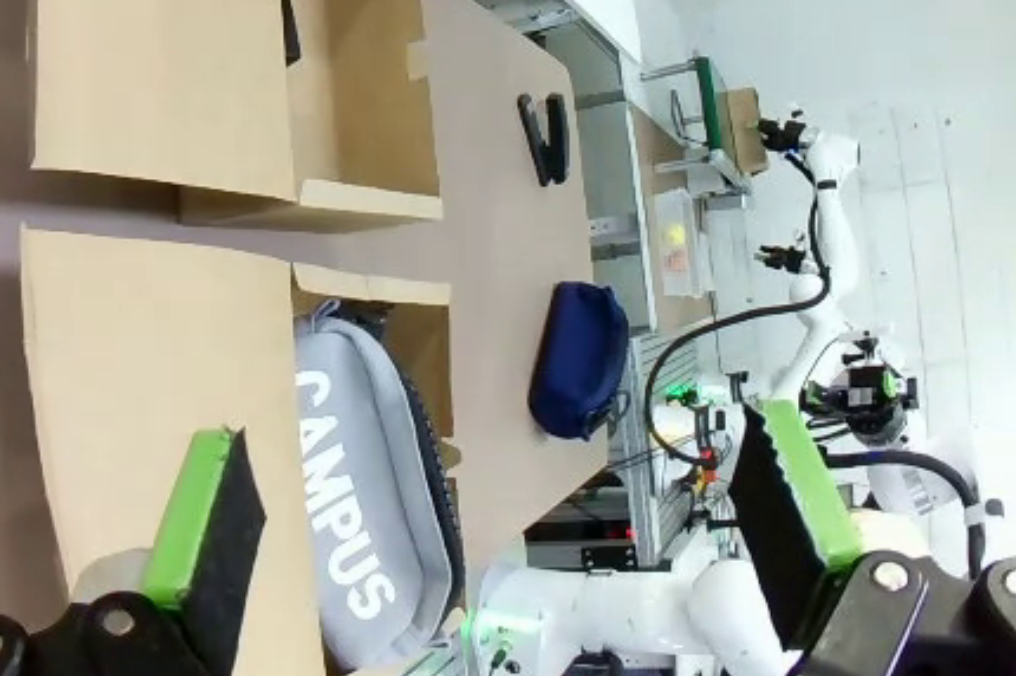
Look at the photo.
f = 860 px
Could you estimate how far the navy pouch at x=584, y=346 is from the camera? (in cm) 101.6
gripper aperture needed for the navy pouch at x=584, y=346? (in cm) 10.5
